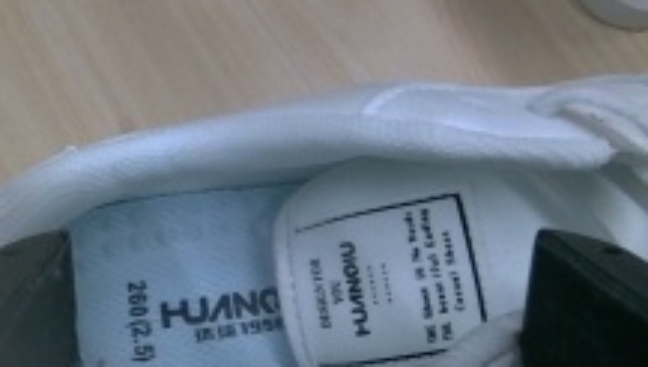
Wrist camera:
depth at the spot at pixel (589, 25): 240 millimeters
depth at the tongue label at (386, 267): 148 millimeters
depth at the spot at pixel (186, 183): 156 millimeters
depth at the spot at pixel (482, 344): 95 millimeters
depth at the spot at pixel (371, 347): 146 millimeters
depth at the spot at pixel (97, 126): 215 millimeters
